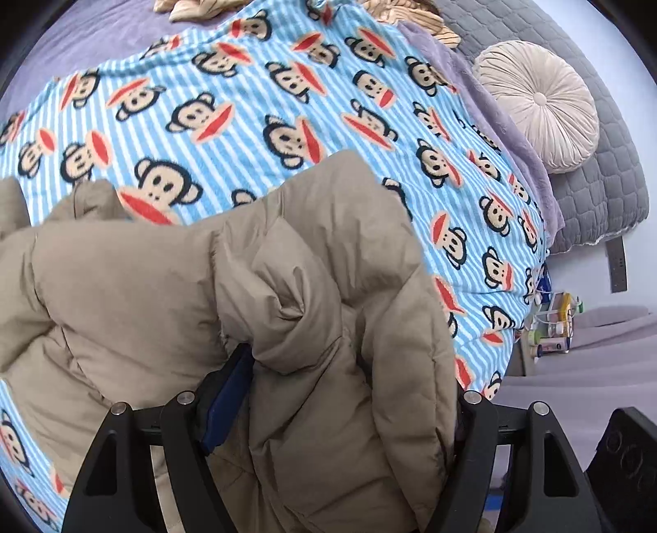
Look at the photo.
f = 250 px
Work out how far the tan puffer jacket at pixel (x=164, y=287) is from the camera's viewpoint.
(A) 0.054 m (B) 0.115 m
B
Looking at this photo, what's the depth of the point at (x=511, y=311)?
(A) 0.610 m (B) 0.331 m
B
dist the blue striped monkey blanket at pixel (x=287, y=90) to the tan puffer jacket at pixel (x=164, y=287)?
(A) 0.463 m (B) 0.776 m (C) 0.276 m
C
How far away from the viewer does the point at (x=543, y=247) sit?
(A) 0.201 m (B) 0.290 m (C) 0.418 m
C
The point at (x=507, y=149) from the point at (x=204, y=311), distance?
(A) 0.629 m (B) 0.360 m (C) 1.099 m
A
